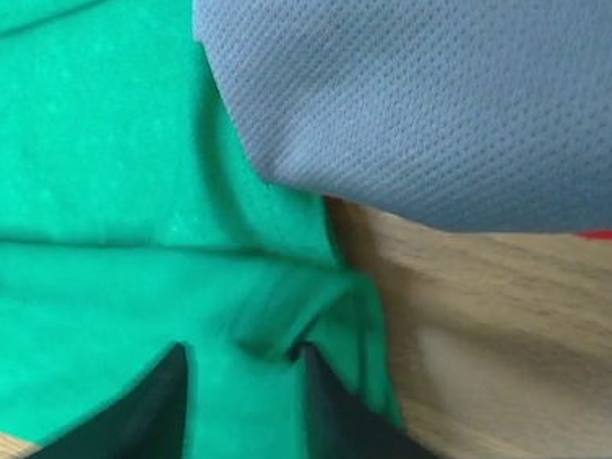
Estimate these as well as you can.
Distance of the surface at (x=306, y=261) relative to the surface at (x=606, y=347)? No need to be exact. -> 74 mm
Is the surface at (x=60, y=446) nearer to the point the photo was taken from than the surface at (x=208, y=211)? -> yep
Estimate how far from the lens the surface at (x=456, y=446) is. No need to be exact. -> 169 mm
